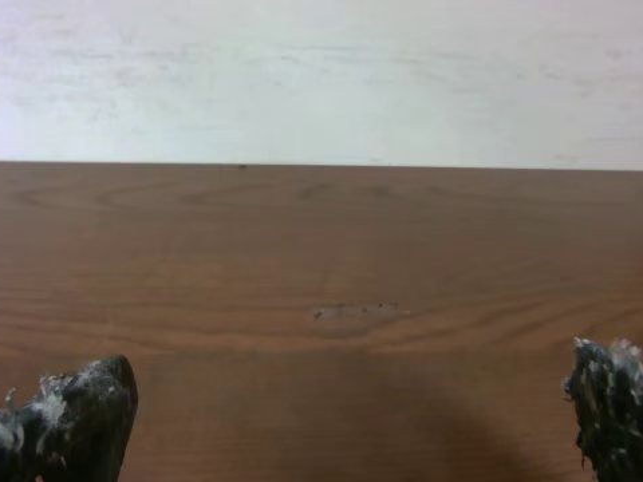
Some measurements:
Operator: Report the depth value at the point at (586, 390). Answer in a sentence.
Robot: I'd estimate 8.5cm.
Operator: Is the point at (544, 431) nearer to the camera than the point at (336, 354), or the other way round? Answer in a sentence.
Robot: The point at (544, 431) sits closer.
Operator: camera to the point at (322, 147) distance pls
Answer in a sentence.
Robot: That's 59.7cm.
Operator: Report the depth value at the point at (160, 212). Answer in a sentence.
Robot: The point at (160, 212) sits about 49.4cm away.
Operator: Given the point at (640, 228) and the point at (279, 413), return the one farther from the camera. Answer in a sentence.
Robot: The farther one is the point at (640, 228).
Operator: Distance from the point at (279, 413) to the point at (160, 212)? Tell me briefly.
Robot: Looks like 30.0cm.
